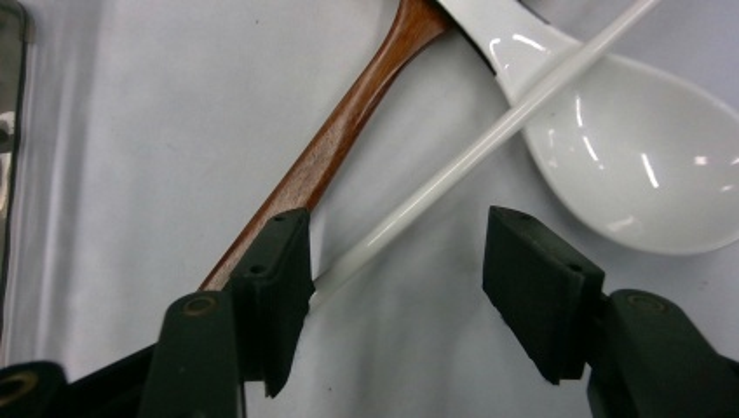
### What's the distance to point x=152, y=223 from the camera position?
About 12.5 cm

### From where the camera is, is point x=656, y=270 the more distant one compared to point x=20, y=161? (Y/N)
N

### What's the depth of point x=504, y=30 in this frame?
About 9.8 cm

### Depth estimate for point x=189, y=37, please.
About 12.4 cm

### Checking: how far is point x=539, y=197 from my camera right now?
About 11.1 cm

